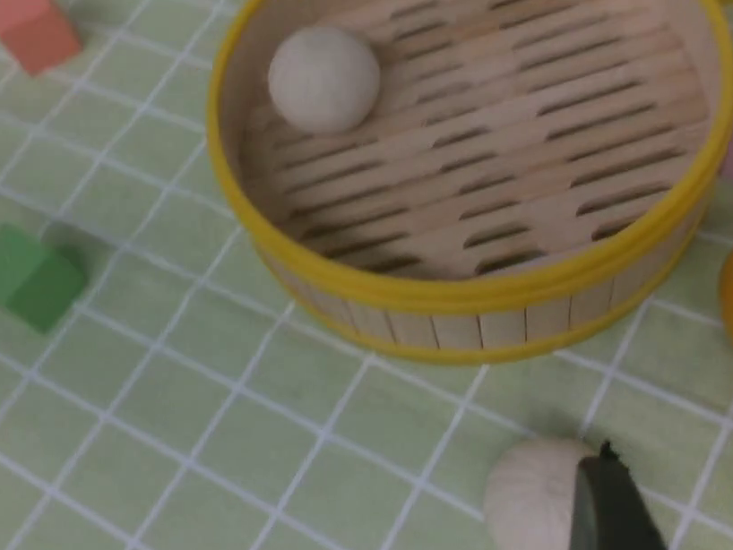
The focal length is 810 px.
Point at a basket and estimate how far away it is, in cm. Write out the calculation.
Position in the image: (469, 228)
Edges: (217, 173), (714, 173)
Size in the image = 714 - 217 = 497 px
True size ≈ 19.6 cm
Depth = focal length * true size / size in the image = 810 * 19.6 / 497 = 31.9 cm
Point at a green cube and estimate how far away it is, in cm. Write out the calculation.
Position in the image: (15, 271)
Edges: (2, 307), (45, 245)
Size in the image = sqrt((45 - 2)^2 + (307 - 245)^2) = 75 px
True size ≈ 3.4 cm
Depth = focal length * true size / size in the image = 810 * 3.4 / 75 = 36.7 cm
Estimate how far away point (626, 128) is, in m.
0.350
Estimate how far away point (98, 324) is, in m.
0.397
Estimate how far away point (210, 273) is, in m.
0.397
